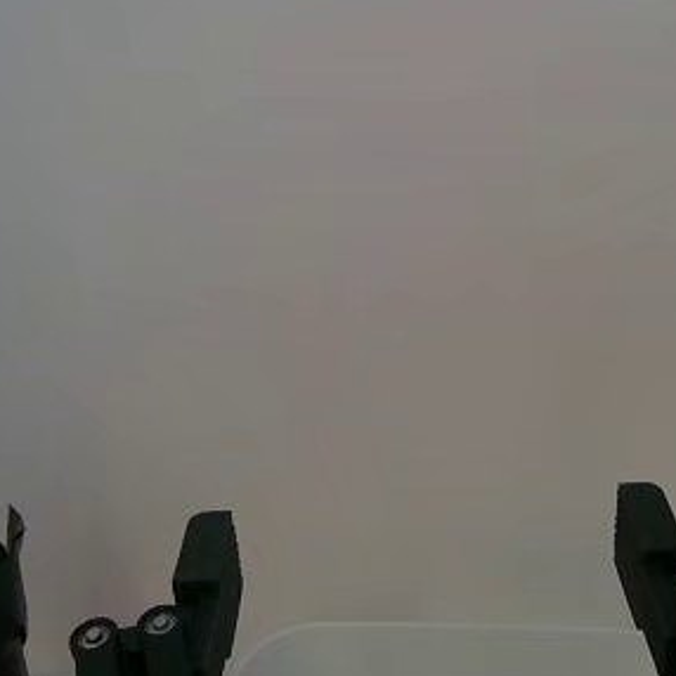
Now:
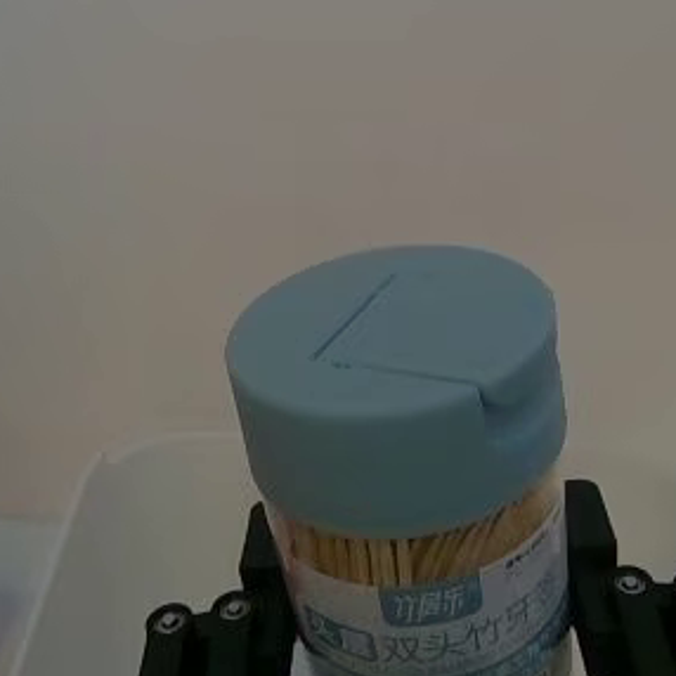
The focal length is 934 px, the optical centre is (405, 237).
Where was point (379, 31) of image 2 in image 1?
[458, 292]
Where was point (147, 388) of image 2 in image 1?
[299, 584]
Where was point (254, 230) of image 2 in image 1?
[374, 452]
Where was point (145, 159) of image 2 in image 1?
[284, 400]
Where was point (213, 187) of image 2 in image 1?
[339, 420]
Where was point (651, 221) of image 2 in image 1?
out of view
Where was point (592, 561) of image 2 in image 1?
on the gripper
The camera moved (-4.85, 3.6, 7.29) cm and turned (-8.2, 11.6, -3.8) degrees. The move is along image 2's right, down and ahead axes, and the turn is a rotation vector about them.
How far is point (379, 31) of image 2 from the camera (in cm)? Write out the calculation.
Same point in image 1: (458, 292)
Lens distortion: small
Corrected for the turn = (458, 292) rotated by (8.2, -11.6, 3.8) degrees = (268, 155)
Disparity in y = 155 - 31 = 124 px
Pixels from centre = 155 - 237 = -82 px
Depth = (focal length * move down - pixels from centre * move ahead) / disparity = (934 * 3.6 - (-82) * 7.29) / 124 = (3362.4 - (-597.78)) / 124 = 3960.18 / 124 = 31.9 cm
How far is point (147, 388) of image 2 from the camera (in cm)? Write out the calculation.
Same point in image 1: (299, 584)
Lens distortion: small
Corrected for the turn = (299, 584) rotated by (8.2, -11.6, 3.8) degrees = (90, 437)
Disparity in x = 90 - 147 = -57 px
Pixels from centre = 90 - 405 = -315 px
Depth = (focal length * move right - pixels from centre * move ahead) / disparity = (934 * (-4.85) - (-315) * 7.29) / (-57) = (-4529.9 - (-2296.35)) / (-57) = -2233.55 / (-57) = 39.2 cm
